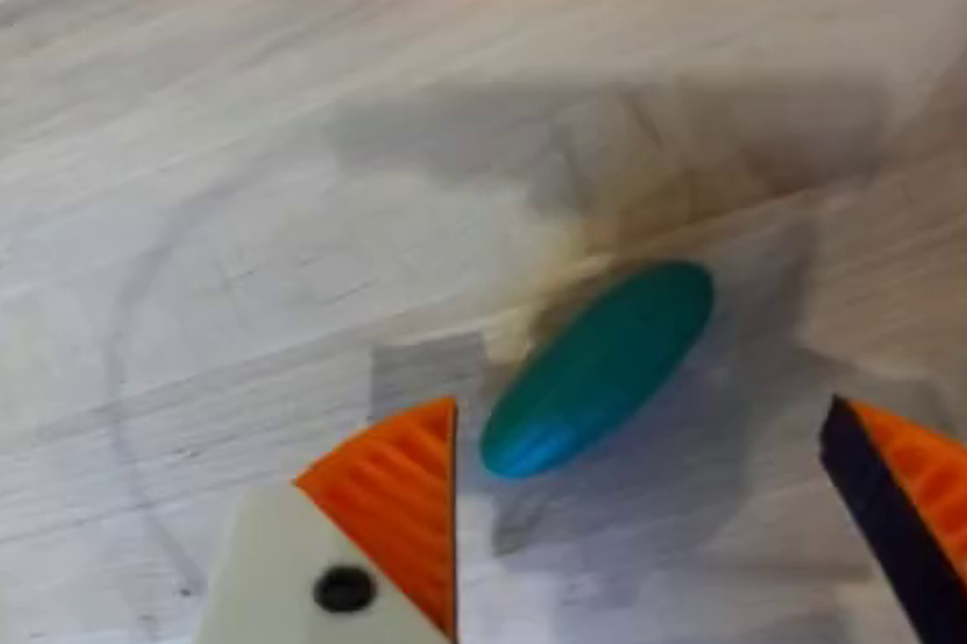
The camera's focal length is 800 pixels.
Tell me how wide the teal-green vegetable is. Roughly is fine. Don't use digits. Three centimetres.
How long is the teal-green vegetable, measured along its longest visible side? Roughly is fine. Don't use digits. Nine centimetres.
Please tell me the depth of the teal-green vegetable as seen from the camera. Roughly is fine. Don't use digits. Twenty-three centimetres.
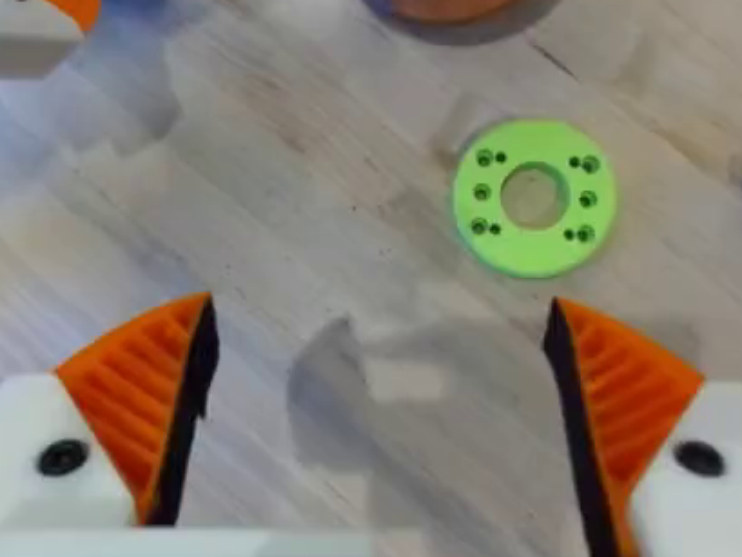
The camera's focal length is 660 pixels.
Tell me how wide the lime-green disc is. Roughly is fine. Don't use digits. Nine centimetres.
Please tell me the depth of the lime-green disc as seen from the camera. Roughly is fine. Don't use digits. Thirty-eight centimetres.
